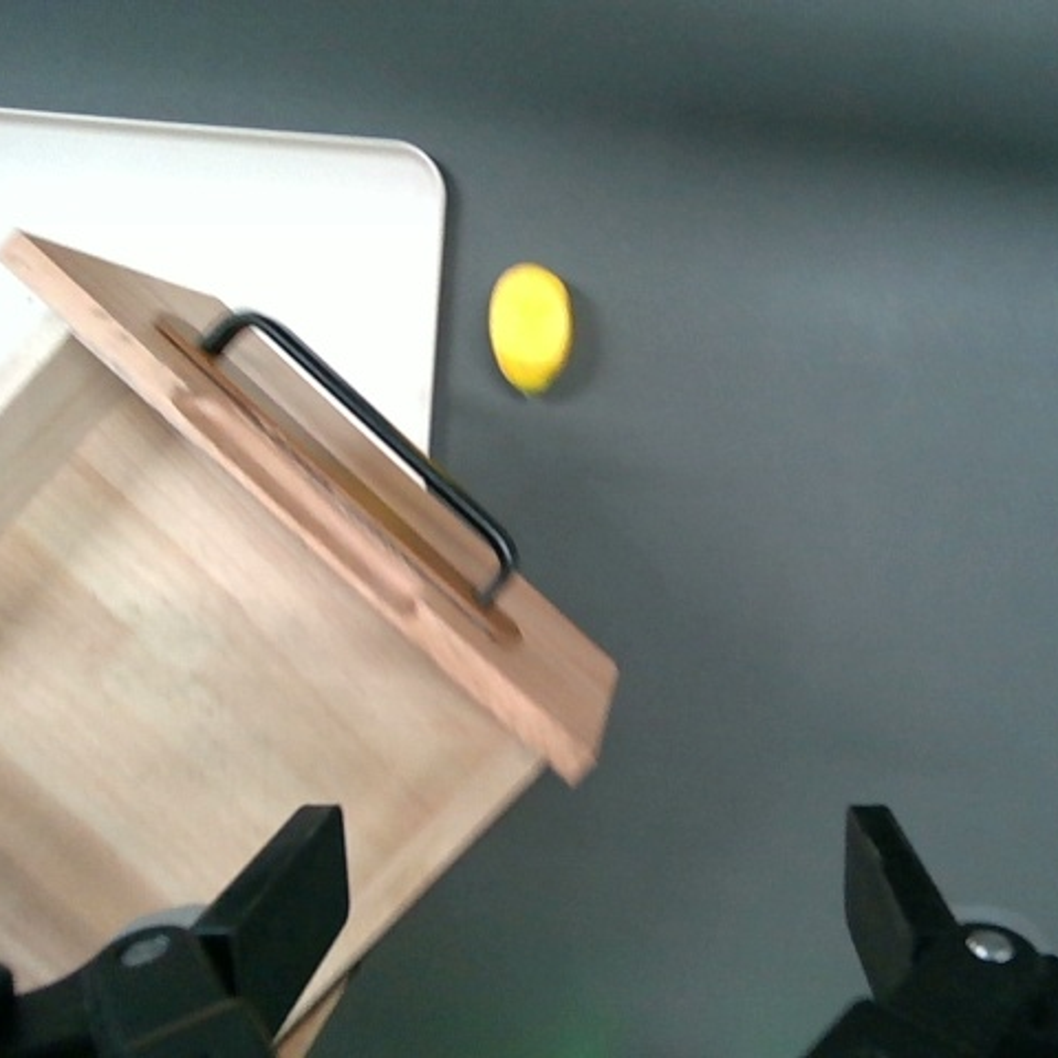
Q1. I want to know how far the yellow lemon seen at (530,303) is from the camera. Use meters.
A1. about 0.579 m

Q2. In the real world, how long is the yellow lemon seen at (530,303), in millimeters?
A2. about 89 mm

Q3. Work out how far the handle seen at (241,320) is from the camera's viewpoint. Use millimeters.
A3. about 339 mm

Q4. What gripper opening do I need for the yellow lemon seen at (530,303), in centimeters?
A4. about 5.6 cm

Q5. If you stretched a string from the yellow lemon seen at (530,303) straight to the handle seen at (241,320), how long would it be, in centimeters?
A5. about 26.5 cm

